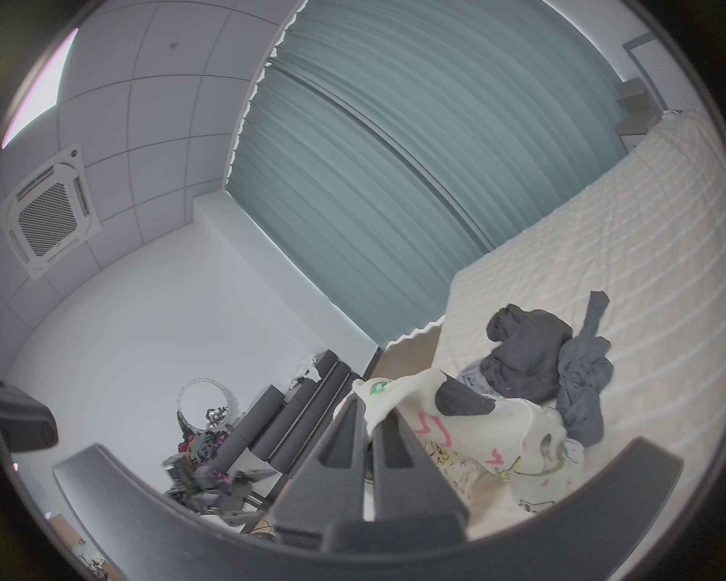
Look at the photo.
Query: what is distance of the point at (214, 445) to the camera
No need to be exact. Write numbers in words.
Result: One hundred two centimetres.
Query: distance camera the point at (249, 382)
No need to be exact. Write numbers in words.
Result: One hundred sixty-four centimetres.
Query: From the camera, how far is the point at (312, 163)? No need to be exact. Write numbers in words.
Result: One hundred forty-seven centimetres.
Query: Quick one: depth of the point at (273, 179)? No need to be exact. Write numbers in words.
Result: One hundred seventy-one centimetres.
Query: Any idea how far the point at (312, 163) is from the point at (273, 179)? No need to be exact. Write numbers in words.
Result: Fifty-three centimetres.
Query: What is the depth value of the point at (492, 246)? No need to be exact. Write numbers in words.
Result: One hundred twenty-two centimetres.
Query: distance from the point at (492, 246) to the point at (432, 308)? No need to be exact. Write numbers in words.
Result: Seventy-seven centimetres.
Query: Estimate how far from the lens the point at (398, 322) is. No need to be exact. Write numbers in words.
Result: Two hundred four centimetres.
